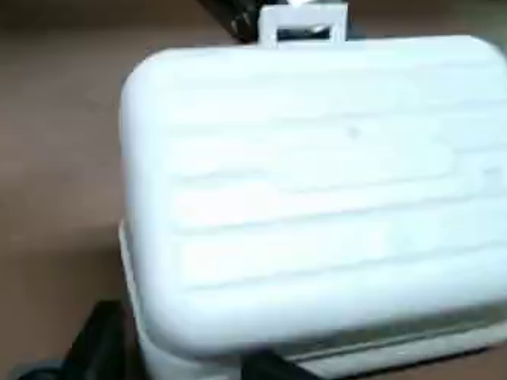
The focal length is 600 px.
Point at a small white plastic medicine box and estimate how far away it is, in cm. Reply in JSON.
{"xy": [346, 206], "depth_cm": 13.4}
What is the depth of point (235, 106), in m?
0.14
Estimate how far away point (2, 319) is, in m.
0.17
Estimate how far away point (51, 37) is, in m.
0.45
